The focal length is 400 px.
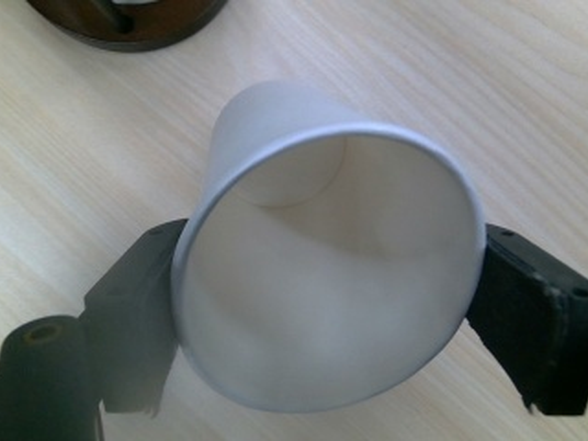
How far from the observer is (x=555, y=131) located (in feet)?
0.646

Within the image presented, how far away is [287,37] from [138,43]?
0.220 ft

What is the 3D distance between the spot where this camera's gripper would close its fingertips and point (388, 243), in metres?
0.020

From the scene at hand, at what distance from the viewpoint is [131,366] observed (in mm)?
66

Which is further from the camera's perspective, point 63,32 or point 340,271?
point 63,32

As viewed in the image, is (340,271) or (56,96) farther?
(56,96)

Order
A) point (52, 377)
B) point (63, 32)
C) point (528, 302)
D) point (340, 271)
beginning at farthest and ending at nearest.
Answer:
point (63, 32), point (340, 271), point (528, 302), point (52, 377)

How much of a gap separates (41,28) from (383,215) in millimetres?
177

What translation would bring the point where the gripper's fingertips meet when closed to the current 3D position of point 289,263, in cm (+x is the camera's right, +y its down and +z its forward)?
(-0.9, 0.9, 2.6)

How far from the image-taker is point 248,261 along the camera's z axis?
0.132 m

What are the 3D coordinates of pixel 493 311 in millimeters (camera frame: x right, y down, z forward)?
(42, 19, 85)

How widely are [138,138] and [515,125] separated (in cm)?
18.1

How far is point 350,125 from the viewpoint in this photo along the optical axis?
0.211ft

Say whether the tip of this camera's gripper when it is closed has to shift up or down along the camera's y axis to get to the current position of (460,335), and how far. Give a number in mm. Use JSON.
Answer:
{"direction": "down", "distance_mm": 50}

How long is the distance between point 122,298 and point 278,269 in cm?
7.4

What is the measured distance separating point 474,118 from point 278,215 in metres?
0.109

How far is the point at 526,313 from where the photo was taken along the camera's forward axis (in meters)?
0.075

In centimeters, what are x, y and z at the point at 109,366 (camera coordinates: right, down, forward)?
(-3.1, 2.4, 6.6)

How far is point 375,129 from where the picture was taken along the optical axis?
0.065m

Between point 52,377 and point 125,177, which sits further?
point 125,177

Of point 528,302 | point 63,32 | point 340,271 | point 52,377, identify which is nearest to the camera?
point 52,377

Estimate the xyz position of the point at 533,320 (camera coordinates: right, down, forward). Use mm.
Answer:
(44, 18, 73)

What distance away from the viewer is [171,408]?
0.190 metres

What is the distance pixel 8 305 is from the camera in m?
0.184

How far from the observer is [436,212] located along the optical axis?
9.1cm

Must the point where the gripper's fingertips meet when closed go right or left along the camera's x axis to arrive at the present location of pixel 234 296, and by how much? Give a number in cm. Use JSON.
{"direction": "left", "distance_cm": 2.3}

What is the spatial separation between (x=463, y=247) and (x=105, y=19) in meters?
0.172
